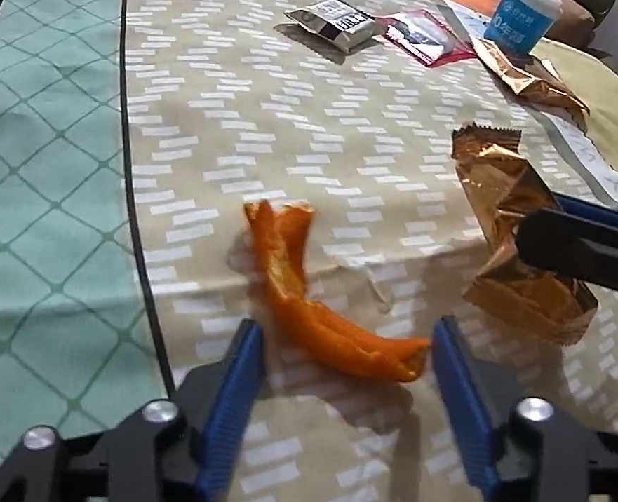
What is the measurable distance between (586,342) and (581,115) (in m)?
0.248

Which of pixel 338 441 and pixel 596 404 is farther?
pixel 596 404

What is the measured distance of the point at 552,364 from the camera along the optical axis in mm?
149

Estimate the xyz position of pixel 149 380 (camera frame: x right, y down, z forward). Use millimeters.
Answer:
(-43, 35, 107)

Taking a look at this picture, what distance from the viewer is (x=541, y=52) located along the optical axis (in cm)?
37.5

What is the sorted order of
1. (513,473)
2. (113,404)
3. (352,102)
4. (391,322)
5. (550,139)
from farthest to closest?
(550,139)
(352,102)
(391,322)
(113,404)
(513,473)

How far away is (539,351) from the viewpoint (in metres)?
0.151

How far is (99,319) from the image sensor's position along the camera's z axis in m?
0.112

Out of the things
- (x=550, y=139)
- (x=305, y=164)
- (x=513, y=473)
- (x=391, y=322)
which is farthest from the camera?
(x=550, y=139)

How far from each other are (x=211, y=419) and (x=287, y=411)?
0.039m

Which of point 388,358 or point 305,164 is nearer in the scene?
point 388,358

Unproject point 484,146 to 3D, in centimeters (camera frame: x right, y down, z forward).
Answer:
(6.0, -3.5, 13.6)

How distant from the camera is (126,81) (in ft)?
0.567

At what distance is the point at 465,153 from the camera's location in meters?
0.139

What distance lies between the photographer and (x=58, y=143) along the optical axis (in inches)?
5.65

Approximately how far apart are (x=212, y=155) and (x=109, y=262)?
62 mm

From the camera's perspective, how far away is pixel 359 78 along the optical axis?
230 mm

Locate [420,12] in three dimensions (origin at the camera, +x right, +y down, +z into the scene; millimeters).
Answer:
(90, -199, 313)

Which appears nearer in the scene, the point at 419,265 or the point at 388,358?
the point at 388,358

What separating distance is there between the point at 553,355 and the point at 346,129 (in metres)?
0.137

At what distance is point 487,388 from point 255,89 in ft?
0.546

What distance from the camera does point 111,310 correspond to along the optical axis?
11.4cm

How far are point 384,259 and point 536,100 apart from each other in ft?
0.776
